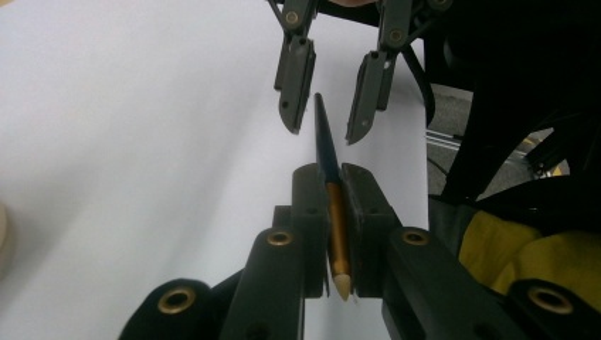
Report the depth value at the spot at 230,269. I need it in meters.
0.205 meters
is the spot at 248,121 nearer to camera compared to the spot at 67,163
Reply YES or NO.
NO
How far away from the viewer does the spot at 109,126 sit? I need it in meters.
0.264 meters
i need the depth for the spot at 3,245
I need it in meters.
0.191 meters
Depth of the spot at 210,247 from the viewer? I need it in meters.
0.213 meters
